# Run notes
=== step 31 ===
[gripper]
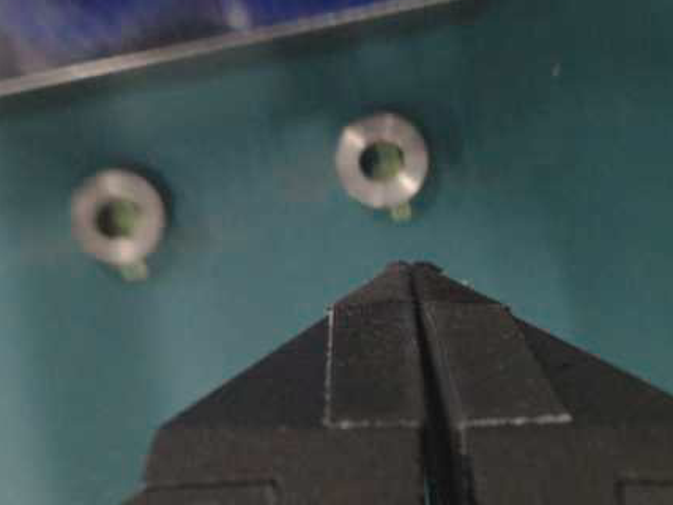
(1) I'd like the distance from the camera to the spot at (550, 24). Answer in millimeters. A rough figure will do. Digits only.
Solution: 274
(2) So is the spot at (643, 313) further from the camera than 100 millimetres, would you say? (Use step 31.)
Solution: yep
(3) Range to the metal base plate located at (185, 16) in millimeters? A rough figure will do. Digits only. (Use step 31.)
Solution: 255
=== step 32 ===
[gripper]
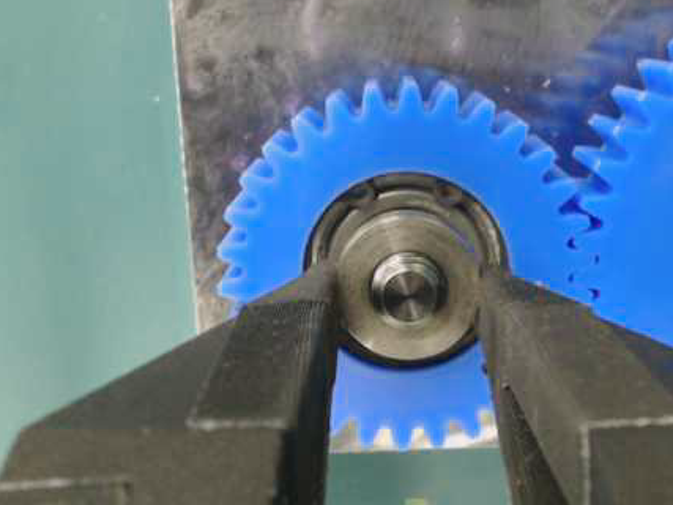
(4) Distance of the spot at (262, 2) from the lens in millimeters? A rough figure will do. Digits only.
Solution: 204
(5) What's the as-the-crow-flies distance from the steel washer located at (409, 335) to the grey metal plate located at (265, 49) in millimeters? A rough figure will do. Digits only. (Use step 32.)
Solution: 66
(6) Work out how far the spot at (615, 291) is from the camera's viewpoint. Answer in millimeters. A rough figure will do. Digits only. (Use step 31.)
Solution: 269
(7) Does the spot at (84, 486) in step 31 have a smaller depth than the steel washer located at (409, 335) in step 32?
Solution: nope
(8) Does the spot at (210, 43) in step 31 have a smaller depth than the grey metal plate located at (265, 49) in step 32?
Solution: nope
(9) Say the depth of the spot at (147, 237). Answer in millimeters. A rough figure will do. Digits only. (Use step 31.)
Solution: 271
